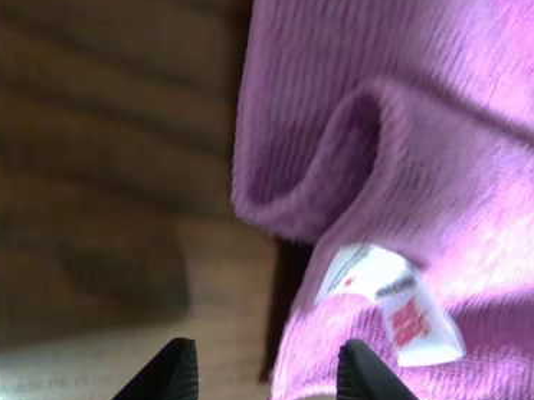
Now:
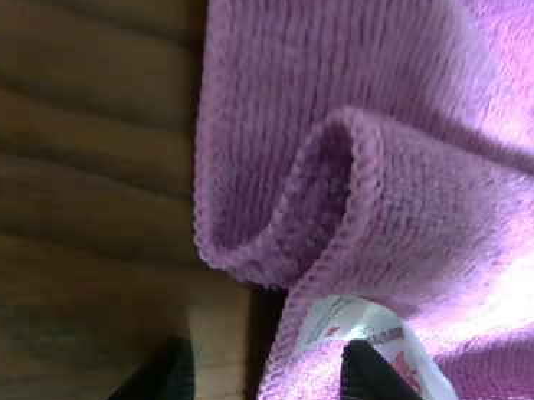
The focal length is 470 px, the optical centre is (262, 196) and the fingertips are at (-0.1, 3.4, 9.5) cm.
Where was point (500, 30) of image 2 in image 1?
[510, 15]
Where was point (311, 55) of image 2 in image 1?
[347, 31]
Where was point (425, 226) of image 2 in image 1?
[439, 186]
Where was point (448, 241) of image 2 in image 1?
[457, 200]
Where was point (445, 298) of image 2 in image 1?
[452, 253]
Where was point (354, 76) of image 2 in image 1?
[383, 51]
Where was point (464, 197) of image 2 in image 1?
[474, 162]
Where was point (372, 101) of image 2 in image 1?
[396, 74]
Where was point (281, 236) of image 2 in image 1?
[311, 193]
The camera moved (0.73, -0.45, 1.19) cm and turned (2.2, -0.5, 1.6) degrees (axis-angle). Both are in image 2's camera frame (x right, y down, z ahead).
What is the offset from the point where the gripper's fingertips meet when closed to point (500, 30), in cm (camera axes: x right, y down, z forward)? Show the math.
Same point in image 1: (510, 15)
Lens distortion: small
Without the rotation = (510, 15) rotated by (-2.2, 0.5, -1.6) degrees = (507, 28)
Shift in x = 507 - 500 = 7 px, too small to triangulate
Estimated depth ≈ 10.7 cm
Right of the camera = (x - centre x) × depth / focal length = (500 - 262) × 10.7 / 470 = 5.4 cm
Down from the camera = (y - centre y) × depth / focal length = (30 - 196) × 10.7 / 470 = -3.8 cm
From the fingertips = (right, down, depth) - fingertips = (5.4, -3.8, 10.7) - (-0.1, 3.4, 9.5) = (5.5, -7.2, 1.2) cm
If I closed now, would that point be between the fingertips? no
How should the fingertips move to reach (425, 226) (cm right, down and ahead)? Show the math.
Same point in image 1: (439, 186)
Lens distortion: small
Without the rotation = (439, 186) rotated by (-2.2, 0.5, -1.6) degrees = (444, 199)
Shift in y = 199 - 226 = -27 px
Pixels from centre = 199 - 196 = 3 px
Depth = (focal length × move down - pixels from centre × move ahead) / shift = (470 × (-0.45) - 3 × 1.19) / (-27) = (-211.5 - 3.57) / (-27) = -215.07 / (-27) = 8.0 cm
Right of the camera = (x - centre x) × depth / focal length = (425 - 262) × 8.0 / 470 = 2.8 cm
Down from the camera = (y - centre y) × depth / focal length = (226 - 196) × 8.0 / 470 = 0.5 cm
From the fingertips = (right, down, depth) - fingertips = (2.8, 0.5, 8.0) - (-0.1, 3.4, 9.5) = (2.9, -2.9, -1.5) cm
If I closed now, would that point be between the fingertips? no
